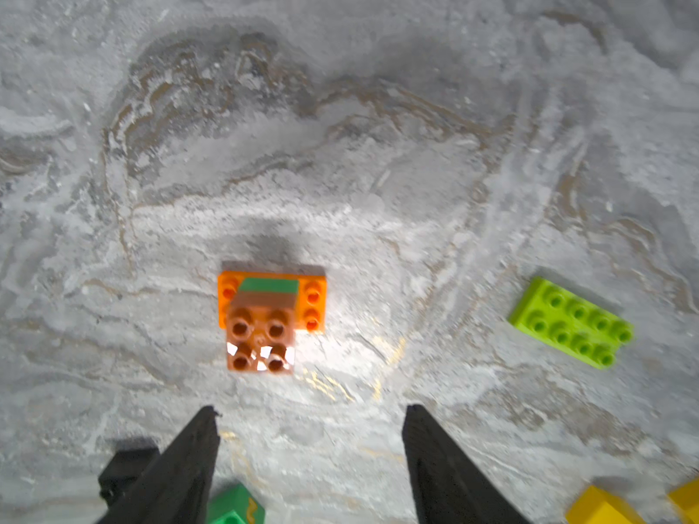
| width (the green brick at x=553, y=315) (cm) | 3.1 |
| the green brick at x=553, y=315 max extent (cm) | 6.6 |
